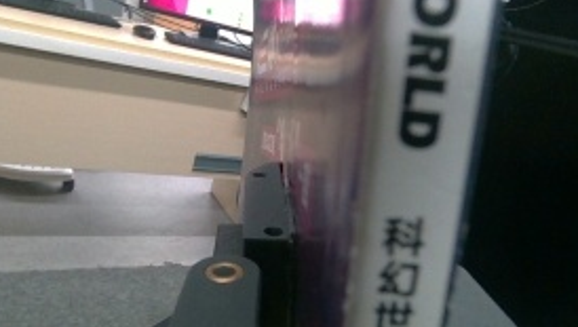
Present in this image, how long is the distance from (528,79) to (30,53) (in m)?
1.412

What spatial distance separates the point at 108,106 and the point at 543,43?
1.238m

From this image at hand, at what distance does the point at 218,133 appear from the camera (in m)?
1.566

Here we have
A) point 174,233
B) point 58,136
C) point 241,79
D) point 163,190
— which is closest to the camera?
point 58,136

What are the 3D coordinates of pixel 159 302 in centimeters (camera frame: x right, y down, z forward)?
(-41.2, 44.2, 141.3)

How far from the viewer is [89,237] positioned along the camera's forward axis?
161.1cm

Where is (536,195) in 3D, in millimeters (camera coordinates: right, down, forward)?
(701, 91, 1348)

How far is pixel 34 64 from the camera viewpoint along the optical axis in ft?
3.975

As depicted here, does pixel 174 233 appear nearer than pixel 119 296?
No

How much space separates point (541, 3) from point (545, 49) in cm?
14.3

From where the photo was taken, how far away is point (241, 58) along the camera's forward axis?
5.394 ft

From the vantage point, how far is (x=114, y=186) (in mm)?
2014

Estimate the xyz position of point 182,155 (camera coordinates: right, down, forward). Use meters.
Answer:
(-0.363, -0.028, 1.535)

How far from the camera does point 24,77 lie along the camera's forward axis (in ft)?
3.979

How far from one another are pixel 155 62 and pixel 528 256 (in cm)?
122.4

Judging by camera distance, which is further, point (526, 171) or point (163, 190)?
point (163, 190)

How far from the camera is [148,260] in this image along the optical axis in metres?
1.600

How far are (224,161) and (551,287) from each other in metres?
1.060

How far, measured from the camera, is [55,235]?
155.8 cm

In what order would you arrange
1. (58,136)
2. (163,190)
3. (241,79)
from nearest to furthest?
(58,136) → (241,79) → (163,190)

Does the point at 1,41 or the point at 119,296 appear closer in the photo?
the point at 1,41

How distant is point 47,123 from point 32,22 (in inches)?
11.08

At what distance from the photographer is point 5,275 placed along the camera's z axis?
4.292 feet
